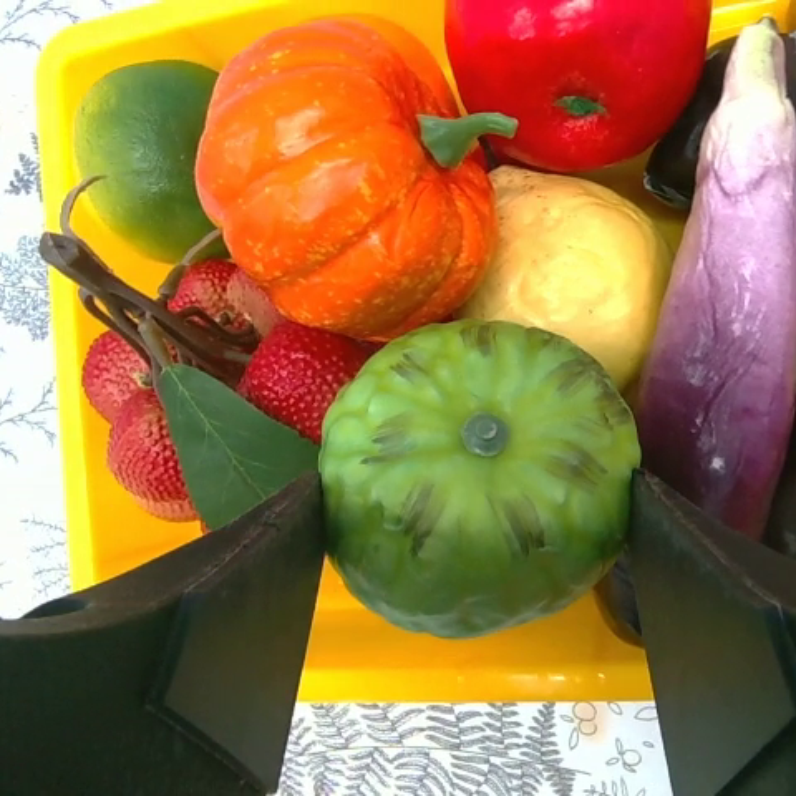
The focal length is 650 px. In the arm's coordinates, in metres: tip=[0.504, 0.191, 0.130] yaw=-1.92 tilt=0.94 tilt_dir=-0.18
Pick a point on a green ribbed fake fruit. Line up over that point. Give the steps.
Green ribbed fake fruit: at (476, 475)
Where the gripper would land: (478, 489)
Offset right in the image ~ 0.005 m
Offset up in the image ~ 0.005 m
Image right, in the arm's axes = (cos(yaw), sin(yaw)) = (cos(-1.92), sin(-1.92)) = (-0.342, -0.940)
Image up, in the arm's axes = (-sin(yaw), cos(yaw)) = (0.940, -0.342)
Move = offset right * image right + offset up * image up = 0.005 * (-0.342, -0.940) + 0.005 * (0.940, -0.342) = (0.003, -0.006) m
New position = tip + move = (0.504, 0.191) + (0.003, -0.006) = (0.507, 0.185) m
Length of the move = sqrt(0.003**2 + (-0.006)**2) = 0.007 m
Lined up already (within 0.02 m)? 0.007 < 0.02, so yes
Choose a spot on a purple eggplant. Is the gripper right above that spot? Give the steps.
Purple eggplant: at (742, 317)
Where the gripper would land: (478, 489)
Offset right in the image ~ 0.061 m
Offset up in the image ~ 0.041 m
Image right, in the arm's axes = (cos(yaw), sin(yaw)) = (cos(-1.92), sin(-1.92)) = (-0.342, -0.940)
Image up, in the arm's axes = (-sin(yaw), cos(yaw)) = (0.940, -0.342)
Move = offset right * image right + offset up * image up = 0.061 * (-0.342, -0.940) + 0.041 * (0.940, -0.342) = (0.018, -0.071) m
New position = tip + move = (0.504, 0.191) + (0.018, -0.071) = (0.522, 0.120) m
Length of the move = sqrt(0.018**2 + (-0.071)**2) = 0.073 m
Lined up (within 0.02 m)? 0.073 >= 0.02, so no
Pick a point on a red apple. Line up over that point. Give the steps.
Red apple: at (576, 68)
Where the gripper would land: (478, 489)
Offset right in the image ~ 0.020 m
Offset up in the image ~ 0.107 m
Image right, in the arm's axes = (cos(yaw), sin(yaw)) = (cos(-1.92), sin(-1.92)) = (-0.342, -0.940)
Image up, in the arm's axes = (-sin(yaw), cos(yaw)) = (0.940, -0.342)
Move = offset right * image right + offset up * image up = 0.020 * (-0.342, -0.940) + 0.107 * (0.940, -0.342) = (0.094, -0.055) m
New position = tip + move = (0.504, 0.191) + (0.094, -0.055) = (0.598, 0.136) m
Length of the move = sqrt(0.094**2 + (-0.055)**2) = 0.109 m
Lined up already (within 0.02 m)? 0.109 >= 0.02, so no
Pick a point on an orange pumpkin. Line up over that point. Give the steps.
Orange pumpkin: at (344, 166)
Where the gripper would land: (478, 489)
Offset right in the image ~ -0.024 m
Offset up in the image ~ 0.070 m
Image right, in the arm's axes = (cos(yaw), sin(yaw)) = (cos(-1.92), sin(-1.92)) = (-0.342, -0.940)
Image up, in the arm's axes = (-sin(yaw), cos(yaw)) = (0.940, -0.342)
Move = offset right * image right + offset up * image up = -0.024 * (-0.342, -0.940) + 0.070 * (0.940, -0.342) = (0.074, -0.001) m
New position = tip + move = (0.504, 0.191) + (0.074, -0.001) = (0.578, 0.190) m
Length of the move = sqrt(0.074**2 + (-0.001)**2) = 0.074 m
Lined up already (within 0.02 m)? 0.074 >= 0.02, so no
